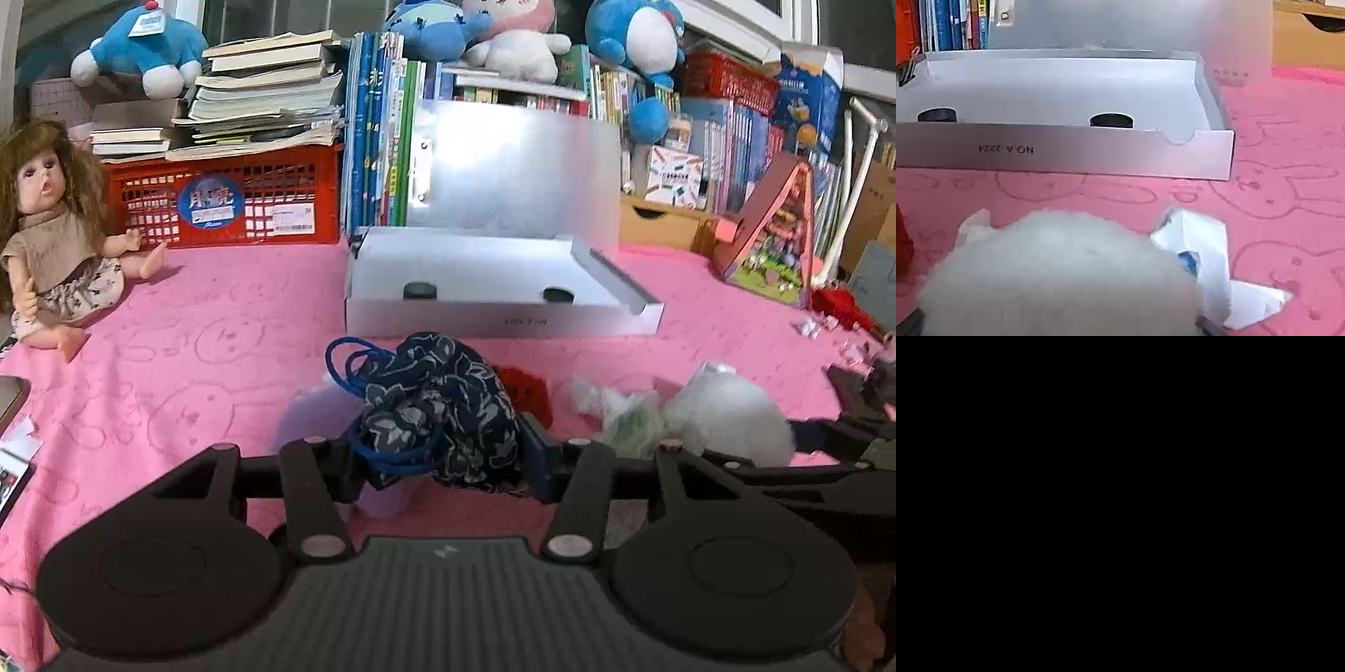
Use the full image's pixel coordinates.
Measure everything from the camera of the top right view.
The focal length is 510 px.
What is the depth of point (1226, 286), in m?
0.180
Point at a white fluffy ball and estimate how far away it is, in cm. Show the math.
Location: (1064, 309)
Edges: (921, 335), (1198, 329)
Size in the image = √((1198 - 921)² + (335 - 329)²) = 277 px
True size ≈ 6.7 cm
Depth = focal length · true size / size in the image = 510 · 6.7 / 277 = 12.3 cm
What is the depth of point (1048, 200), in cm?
30.6
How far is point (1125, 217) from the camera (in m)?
0.286
